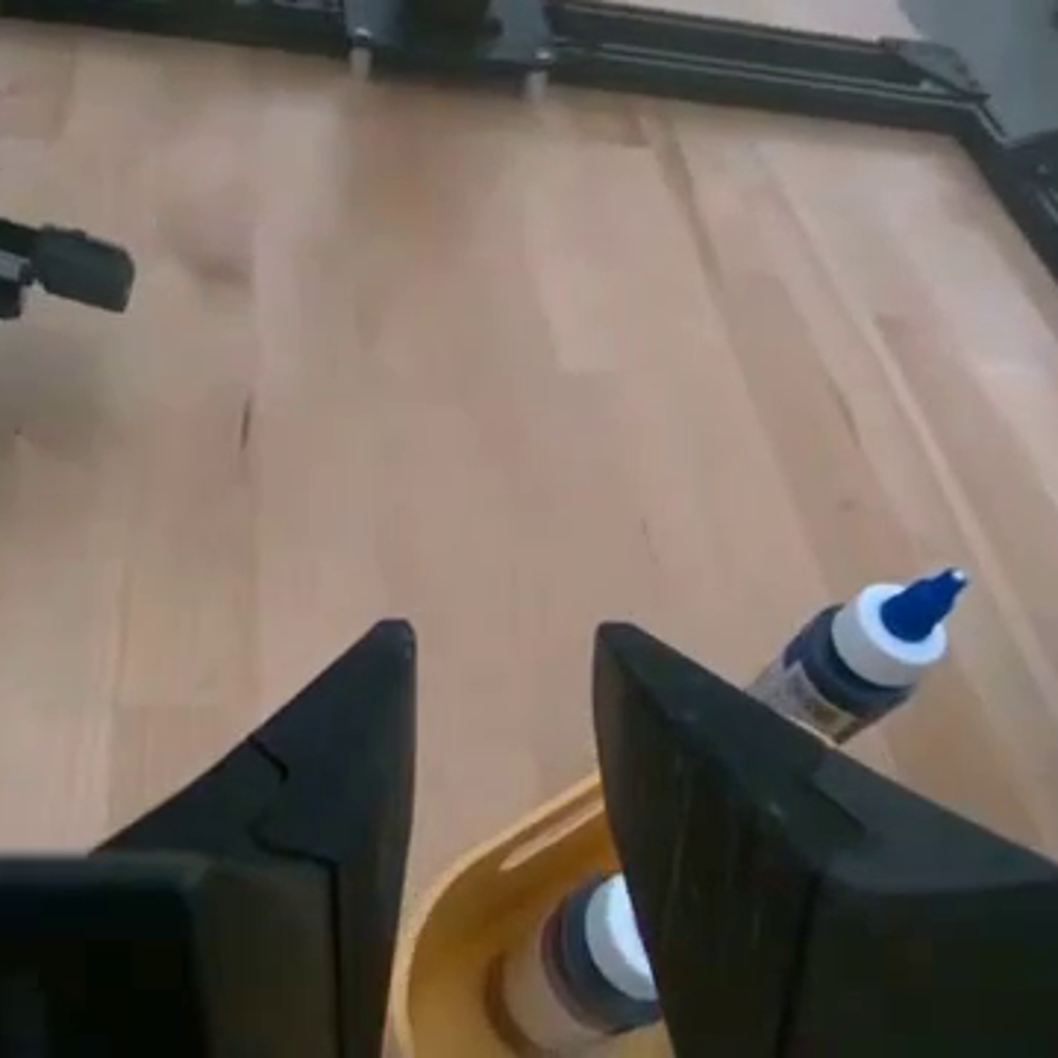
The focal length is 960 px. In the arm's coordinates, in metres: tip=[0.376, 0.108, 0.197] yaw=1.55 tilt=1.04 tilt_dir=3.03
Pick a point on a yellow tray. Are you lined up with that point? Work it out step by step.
Yellow tray: at (515, 877)
Going straight down, the gripper lands at: (333, 1047)
Error right in the image ~ 0.043 m
Error up in the image ~ 0.034 m
Image right, in the arm's axes = (cos(yaw), sin(yaw)) = (cos(1.55), sin(1.55)) = (0.021, 1.000)
Image up, in the arm's axes = (-sin(yaw), cos(yaw)) = (-1.000, 0.021)
Move = error right * image right + error up * image up = 0.043 * (0.021, 1.000) + 0.034 * (-1.000, 0.021) = (-0.033, 0.044) m
Target = tip + move = (0.376, 0.108) + (-0.033, 0.044) = (0.343, 0.152) m
Distance to move = sqrt((-0.033)**2 + 0.044**2) = 0.055 m
Lined up (within 0.02 m)? 0.055 >= 0.02, so no
